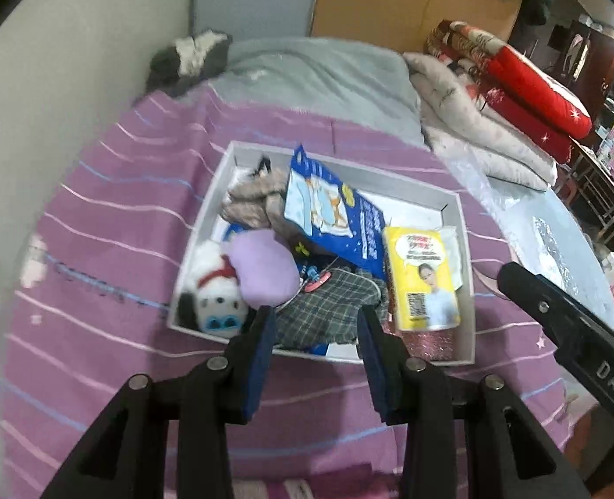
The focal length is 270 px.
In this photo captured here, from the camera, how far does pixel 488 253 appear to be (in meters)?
0.273

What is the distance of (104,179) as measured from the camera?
23.8 cm

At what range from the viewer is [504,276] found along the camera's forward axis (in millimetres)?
124

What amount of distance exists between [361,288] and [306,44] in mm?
719

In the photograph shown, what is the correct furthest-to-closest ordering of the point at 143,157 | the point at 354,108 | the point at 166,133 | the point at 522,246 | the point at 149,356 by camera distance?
1. the point at 354,108
2. the point at 522,246
3. the point at 166,133
4. the point at 143,157
5. the point at 149,356

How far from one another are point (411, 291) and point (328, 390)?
4.19 inches

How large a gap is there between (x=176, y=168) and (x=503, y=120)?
73.9 cm

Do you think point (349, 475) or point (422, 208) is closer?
point (349, 475)

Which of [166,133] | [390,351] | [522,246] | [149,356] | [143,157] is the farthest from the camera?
[522,246]

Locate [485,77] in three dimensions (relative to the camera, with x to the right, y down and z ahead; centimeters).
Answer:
(44.8, -43.5, 46.3)

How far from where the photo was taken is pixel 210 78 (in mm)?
538

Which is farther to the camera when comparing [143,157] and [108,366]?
[143,157]

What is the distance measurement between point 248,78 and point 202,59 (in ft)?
0.708

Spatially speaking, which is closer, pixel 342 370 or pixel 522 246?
pixel 342 370

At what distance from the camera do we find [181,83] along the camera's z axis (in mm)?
518

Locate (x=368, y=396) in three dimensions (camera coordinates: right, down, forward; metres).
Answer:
(0.050, 0.120, 0.192)

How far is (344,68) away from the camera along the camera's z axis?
0.578 metres

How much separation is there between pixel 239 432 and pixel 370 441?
101mm

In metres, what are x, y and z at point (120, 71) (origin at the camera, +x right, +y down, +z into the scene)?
(-0.432, -0.404, 0.400)

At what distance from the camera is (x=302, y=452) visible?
157 mm

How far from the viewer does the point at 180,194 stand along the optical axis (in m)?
0.244

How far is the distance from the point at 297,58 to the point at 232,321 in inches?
24.83

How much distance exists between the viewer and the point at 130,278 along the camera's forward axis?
0.198m
